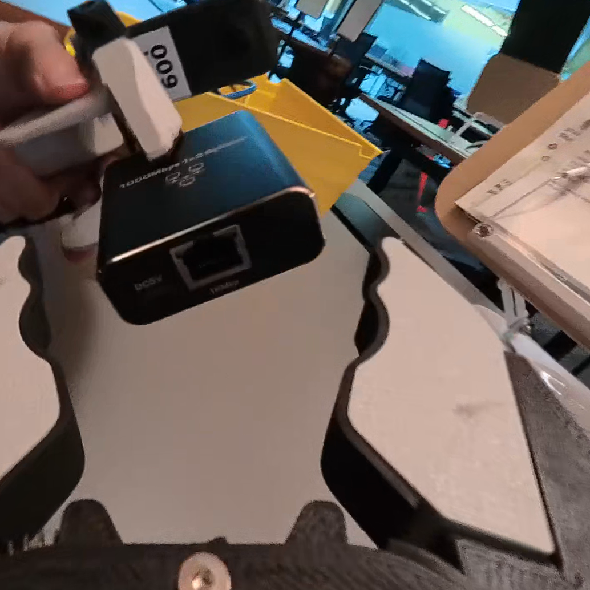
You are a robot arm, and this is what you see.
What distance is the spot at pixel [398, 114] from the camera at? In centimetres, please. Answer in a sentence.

The depth of the spot at pixel [398, 114] is 222.0 centimetres.

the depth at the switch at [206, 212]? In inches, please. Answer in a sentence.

The switch at [206, 212] appears at a camera distance of 4.1 inches.

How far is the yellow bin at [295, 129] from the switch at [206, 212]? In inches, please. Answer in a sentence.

The straight-line distance between the yellow bin at [295, 129] and the switch at [206, 212] is 13.5 inches.

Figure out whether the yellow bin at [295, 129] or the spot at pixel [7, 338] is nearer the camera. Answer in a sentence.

Out of the spot at pixel [7, 338] and the yellow bin at [295, 129], closest to the camera is the spot at pixel [7, 338].

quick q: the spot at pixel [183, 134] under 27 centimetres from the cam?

Yes

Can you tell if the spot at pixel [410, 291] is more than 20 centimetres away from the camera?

No

